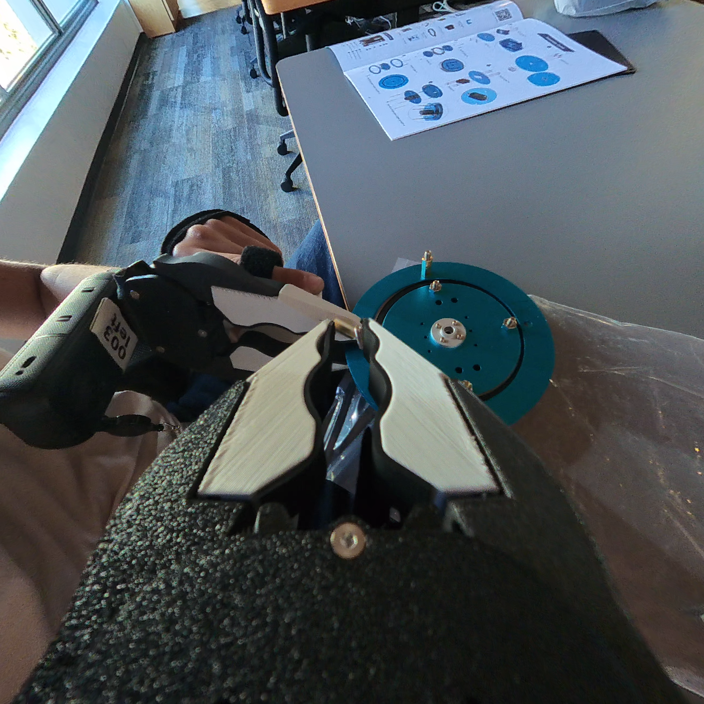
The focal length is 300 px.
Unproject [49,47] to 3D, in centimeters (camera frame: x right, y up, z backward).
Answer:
(-221.9, 223.5, -216.6)

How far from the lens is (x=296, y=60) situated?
1.563ft

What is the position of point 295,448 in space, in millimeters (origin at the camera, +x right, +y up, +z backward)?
(-14, -24, -73)

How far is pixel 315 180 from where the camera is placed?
31.7 centimetres

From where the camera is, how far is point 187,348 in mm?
201

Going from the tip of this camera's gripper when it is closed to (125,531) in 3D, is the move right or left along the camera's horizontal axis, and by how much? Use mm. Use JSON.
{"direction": "left", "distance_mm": 42}

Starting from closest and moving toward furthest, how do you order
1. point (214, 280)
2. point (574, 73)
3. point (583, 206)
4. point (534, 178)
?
point (214, 280), point (583, 206), point (534, 178), point (574, 73)

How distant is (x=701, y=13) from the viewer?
0.39 meters

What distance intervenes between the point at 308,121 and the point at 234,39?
3938mm

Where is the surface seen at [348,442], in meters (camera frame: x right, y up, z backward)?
(-0.002, -0.056, -0.183)

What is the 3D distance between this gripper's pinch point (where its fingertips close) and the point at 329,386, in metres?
0.06

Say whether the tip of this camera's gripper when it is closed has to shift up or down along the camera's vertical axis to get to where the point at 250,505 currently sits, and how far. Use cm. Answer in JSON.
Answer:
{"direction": "down", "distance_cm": 4.7}

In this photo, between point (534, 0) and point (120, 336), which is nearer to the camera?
point (120, 336)

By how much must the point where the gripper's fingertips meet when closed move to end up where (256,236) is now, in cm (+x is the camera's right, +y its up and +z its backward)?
(-7.9, 8.1, -9.5)

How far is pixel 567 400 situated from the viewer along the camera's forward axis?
17.6 centimetres

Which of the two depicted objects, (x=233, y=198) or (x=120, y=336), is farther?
(x=233, y=198)

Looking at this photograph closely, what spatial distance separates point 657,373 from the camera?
17.7 cm

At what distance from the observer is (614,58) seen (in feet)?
1.18

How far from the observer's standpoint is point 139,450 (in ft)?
0.93

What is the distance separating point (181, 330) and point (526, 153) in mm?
354

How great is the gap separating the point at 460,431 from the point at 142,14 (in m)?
5.19

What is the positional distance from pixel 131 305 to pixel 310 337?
14.1 centimetres

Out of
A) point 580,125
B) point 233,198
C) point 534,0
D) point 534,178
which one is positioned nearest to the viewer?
point 534,178

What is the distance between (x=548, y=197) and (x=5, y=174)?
2.22 metres

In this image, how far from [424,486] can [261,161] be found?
2.17m

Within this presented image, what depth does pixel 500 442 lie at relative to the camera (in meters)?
0.07

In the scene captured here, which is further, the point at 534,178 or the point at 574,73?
the point at 574,73
